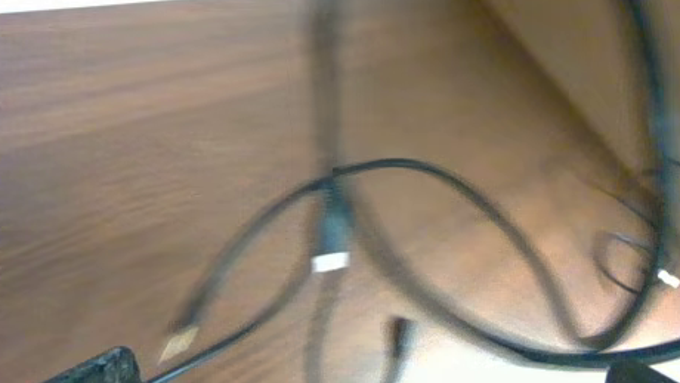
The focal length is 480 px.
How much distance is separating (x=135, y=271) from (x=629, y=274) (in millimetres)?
675

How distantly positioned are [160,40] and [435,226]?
0.37 metres

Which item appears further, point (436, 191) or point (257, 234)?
point (436, 191)

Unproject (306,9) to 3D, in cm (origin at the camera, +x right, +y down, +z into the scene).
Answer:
(-4.5, -25.3, 68.5)

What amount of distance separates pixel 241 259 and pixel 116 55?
0.25 m

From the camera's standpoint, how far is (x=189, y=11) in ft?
1.93

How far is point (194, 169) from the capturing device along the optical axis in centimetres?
48.0

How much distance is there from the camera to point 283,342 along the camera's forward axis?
425mm

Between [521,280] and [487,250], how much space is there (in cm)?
5.8

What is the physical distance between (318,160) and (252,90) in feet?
0.36

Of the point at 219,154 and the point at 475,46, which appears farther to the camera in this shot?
the point at 475,46

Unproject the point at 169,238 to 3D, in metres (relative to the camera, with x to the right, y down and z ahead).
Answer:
(-0.149, 0.042, 0.433)

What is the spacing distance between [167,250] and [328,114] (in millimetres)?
261

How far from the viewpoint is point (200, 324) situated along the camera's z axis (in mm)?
406

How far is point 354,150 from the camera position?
58.3 centimetres

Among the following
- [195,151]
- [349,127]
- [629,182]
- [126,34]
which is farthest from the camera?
[629,182]

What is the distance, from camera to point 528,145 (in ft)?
2.46

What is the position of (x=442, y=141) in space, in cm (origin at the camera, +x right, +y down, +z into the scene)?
(14.3, -7.0, 66.1)

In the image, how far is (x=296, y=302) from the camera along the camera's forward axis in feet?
1.48

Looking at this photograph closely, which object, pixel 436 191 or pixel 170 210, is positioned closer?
pixel 170 210

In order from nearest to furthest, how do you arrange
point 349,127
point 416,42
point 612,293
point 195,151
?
point 195,151 < point 349,127 < point 612,293 < point 416,42

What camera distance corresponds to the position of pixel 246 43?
59.9 centimetres

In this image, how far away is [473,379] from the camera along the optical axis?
485 millimetres
